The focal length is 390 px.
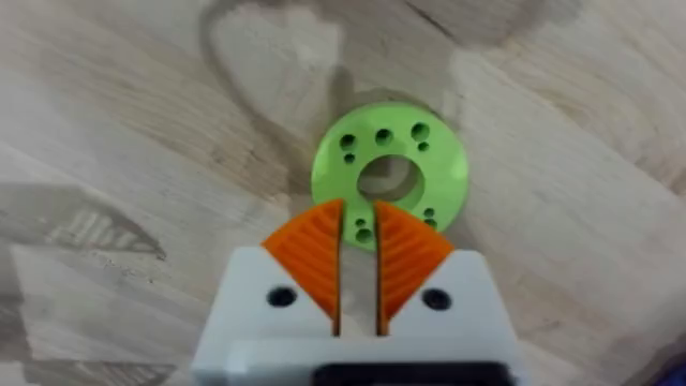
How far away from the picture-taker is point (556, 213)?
241 mm

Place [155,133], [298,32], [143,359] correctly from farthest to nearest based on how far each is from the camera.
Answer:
[143,359], [155,133], [298,32]

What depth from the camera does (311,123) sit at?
214mm

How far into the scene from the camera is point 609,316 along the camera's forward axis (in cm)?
27.4

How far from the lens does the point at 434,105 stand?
0.694ft

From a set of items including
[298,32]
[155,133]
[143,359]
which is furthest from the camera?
[143,359]

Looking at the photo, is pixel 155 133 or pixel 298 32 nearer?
pixel 298 32

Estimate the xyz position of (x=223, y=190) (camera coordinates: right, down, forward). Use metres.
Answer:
(-0.073, 0.002, 0.230)

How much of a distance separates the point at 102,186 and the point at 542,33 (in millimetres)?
255

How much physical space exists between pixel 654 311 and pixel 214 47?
13.03 inches

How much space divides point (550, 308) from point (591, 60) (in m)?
0.164

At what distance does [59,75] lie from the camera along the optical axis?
0.202m

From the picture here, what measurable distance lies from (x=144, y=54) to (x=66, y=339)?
212 mm

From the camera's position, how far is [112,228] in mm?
239

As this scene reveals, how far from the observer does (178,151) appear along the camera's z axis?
220 mm

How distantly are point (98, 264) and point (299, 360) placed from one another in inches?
8.08

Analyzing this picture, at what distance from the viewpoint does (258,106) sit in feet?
0.688

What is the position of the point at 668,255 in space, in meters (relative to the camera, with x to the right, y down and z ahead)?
(0.209, 0.045, 0.255)

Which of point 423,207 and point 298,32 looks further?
point 423,207

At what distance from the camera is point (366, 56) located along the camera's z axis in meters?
0.201

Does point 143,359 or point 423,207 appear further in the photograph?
point 143,359

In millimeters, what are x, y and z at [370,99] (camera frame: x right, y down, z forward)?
(12, -47, 209)

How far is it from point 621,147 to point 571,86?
5.0 cm
